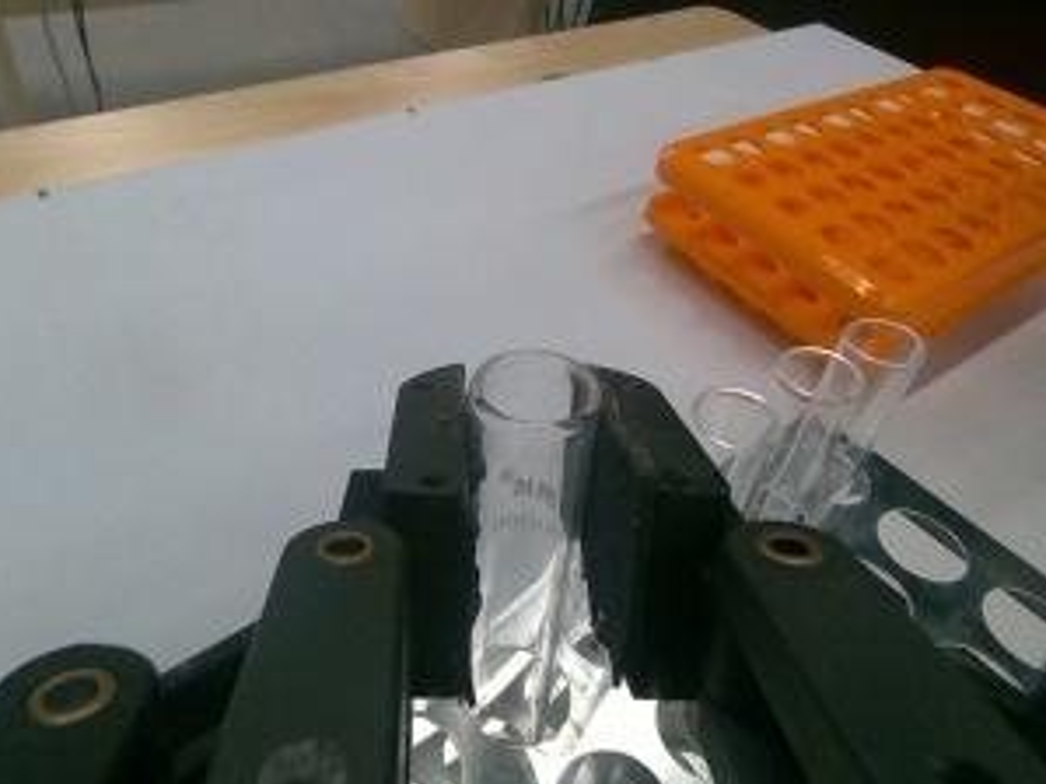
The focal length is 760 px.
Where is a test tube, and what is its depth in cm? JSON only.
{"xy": [533, 393], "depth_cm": 10.2}
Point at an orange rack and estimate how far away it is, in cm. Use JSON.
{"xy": [879, 201], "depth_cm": 31.5}
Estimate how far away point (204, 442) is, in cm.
25.3
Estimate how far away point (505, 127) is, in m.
0.430
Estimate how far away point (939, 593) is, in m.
0.152
